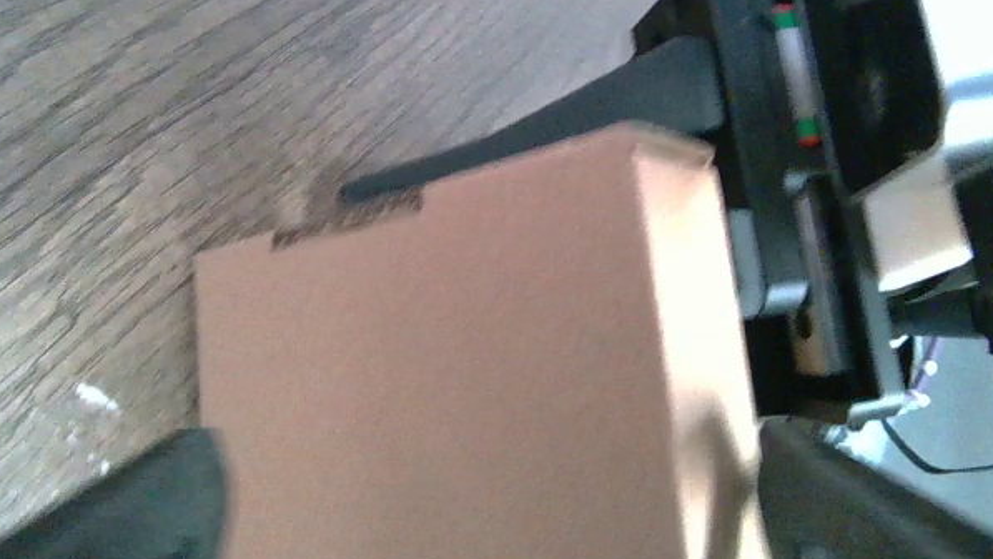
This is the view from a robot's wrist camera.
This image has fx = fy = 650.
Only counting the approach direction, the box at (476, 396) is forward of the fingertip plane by 11 millimetres.
